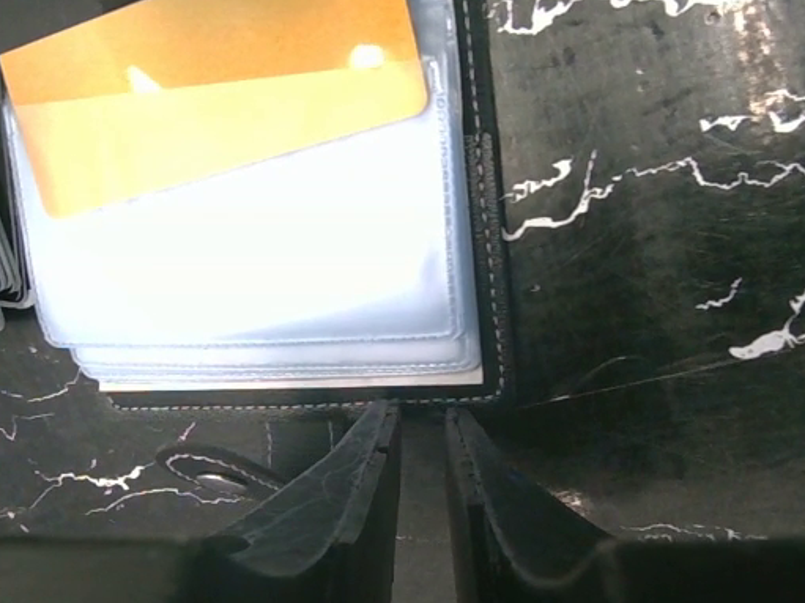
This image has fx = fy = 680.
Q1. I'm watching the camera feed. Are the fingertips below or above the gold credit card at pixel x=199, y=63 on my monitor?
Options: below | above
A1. below

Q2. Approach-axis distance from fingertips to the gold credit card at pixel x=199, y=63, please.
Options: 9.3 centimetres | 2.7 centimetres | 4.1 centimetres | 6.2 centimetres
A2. 4.1 centimetres

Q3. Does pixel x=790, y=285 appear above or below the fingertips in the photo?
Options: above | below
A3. above

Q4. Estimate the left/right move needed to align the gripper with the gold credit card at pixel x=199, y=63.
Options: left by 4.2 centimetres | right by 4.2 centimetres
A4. left by 4.2 centimetres

